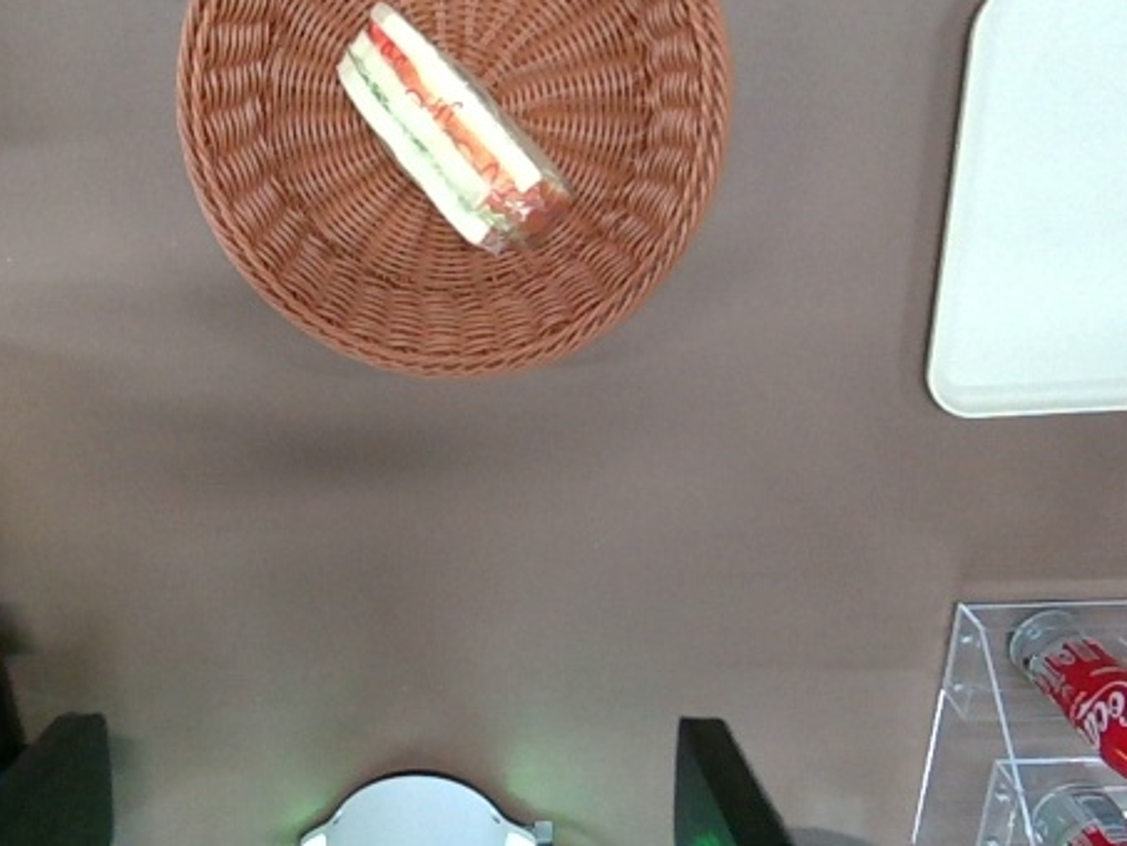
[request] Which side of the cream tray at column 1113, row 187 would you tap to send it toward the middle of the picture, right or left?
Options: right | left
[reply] right
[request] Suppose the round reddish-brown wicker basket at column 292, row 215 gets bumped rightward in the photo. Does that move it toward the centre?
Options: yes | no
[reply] yes
